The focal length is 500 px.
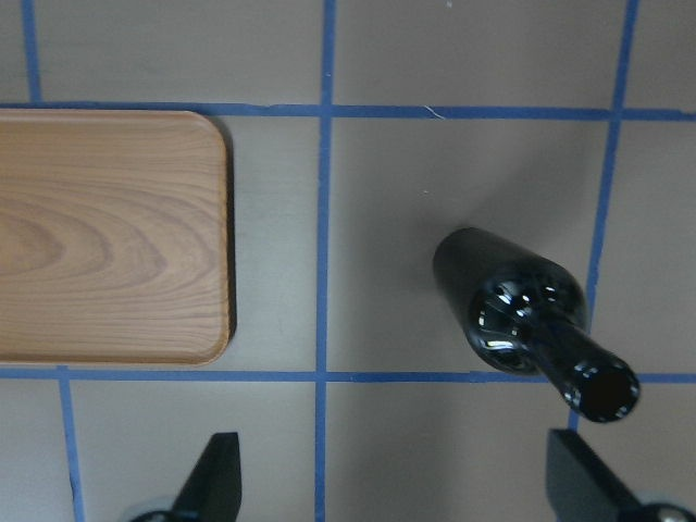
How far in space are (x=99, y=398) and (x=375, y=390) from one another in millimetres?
264

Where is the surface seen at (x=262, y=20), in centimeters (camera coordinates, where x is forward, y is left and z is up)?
(40.8, 7.1, 19.7)

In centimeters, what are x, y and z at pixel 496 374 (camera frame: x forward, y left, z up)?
(47.5, -13.7, -10.5)

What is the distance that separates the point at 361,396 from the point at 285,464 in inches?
4.12

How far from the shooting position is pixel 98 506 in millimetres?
508

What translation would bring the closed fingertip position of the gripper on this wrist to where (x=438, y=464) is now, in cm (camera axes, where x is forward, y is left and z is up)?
(33.6, -7.4, -14.1)

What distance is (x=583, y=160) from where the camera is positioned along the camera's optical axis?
1.417 feet

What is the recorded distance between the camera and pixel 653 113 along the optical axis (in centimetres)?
42.3

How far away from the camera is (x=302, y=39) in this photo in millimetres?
412

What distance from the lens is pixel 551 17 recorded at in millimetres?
407

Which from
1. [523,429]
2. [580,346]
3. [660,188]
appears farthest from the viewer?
[523,429]

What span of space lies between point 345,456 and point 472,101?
34.9 cm

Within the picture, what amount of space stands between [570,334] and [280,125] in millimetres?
290

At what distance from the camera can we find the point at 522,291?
0.29m

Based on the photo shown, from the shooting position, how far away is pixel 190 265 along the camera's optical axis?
1.481 feet

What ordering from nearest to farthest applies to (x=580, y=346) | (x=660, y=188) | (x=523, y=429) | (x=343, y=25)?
1. (x=580, y=346)
2. (x=343, y=25)
3. (x=660, y=188)
4. (x=523, y=429)

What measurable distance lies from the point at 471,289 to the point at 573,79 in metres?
0.23

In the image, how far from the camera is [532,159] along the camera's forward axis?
17.01 inches

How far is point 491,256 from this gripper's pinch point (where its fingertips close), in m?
0.20

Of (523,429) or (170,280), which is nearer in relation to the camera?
(170,280)

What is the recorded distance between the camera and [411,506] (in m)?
0.51

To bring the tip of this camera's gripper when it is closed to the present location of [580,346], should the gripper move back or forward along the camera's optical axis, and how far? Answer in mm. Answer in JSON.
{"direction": "forward", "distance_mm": 67}

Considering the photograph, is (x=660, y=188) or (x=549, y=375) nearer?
(x=549, y=375)

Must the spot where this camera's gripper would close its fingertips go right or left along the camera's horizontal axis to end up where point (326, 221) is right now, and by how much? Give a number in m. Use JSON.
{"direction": "left", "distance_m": 0.034}

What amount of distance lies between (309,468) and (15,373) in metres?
0.29

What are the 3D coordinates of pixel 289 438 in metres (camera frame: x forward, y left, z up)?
(0.491, 0.059, -0.171)

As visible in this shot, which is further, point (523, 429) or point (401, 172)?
point (523, 429)
